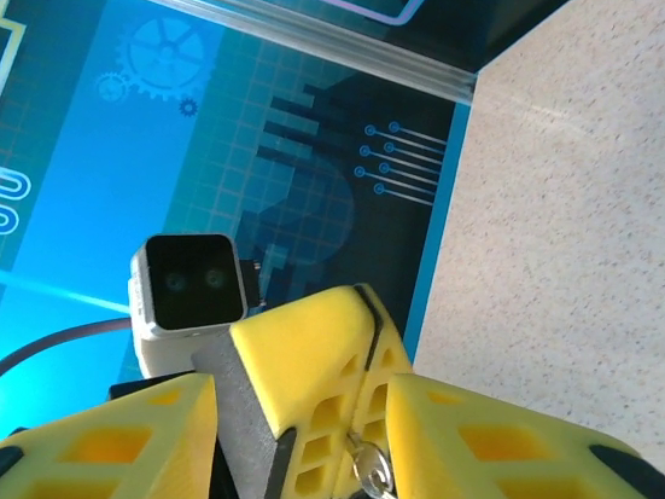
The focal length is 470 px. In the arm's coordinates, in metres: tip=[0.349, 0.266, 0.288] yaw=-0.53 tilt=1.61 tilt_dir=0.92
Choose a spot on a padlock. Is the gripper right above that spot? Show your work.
Padlock: at (365, 474)
Where the gripper would land: right of the image
Error right in the image ≈ -0.038 m
Error up in the image ≈ 0.023 m
Image right, in the arm's axes = (cos(yaw), sin(yaw)) = (cos(-0.53), sin(-0.53)) = (0.863, -0.506)
Image up, in the arm's axes = (-sin(yaw), cos(yaw)) = (0.506, 0.863)
Move = error right * image right + error up * image up = -0.038 * (0.863, -0.506) + 0.023 * (0.506, 0.863) = (-0.021, 0.039) m
Target = tip + move = (0.349, 0.266) + (-0.021, 0.039) = (0.328, 0.305) m
Length of the move = sqrt((-0.021)^2 + 0.039^2) = 0.044 m
Lined up (within 0.02 m)? 0.044 >= 0.02, so no
